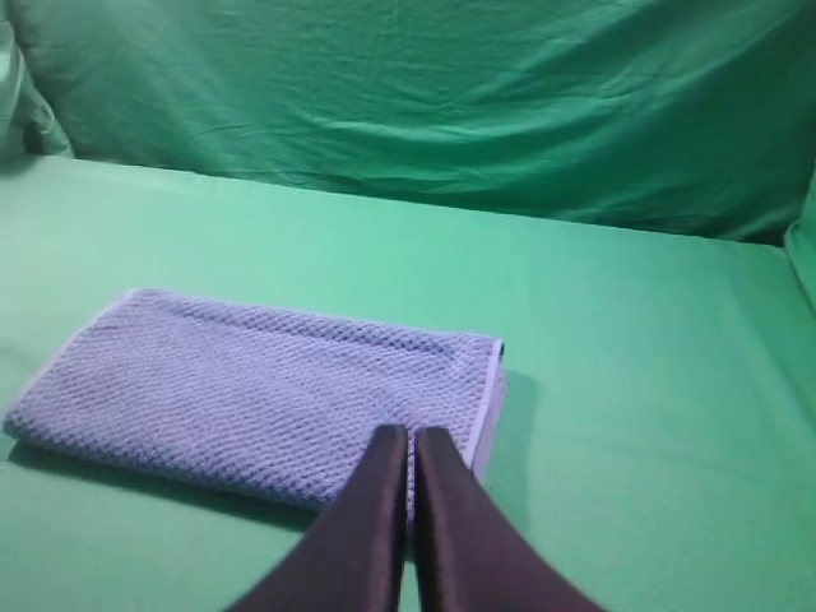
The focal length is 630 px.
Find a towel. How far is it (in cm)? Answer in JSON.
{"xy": [239, 398], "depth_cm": 54.2}
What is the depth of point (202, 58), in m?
0.882
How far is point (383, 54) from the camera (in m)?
0.798
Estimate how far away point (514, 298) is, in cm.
67.9
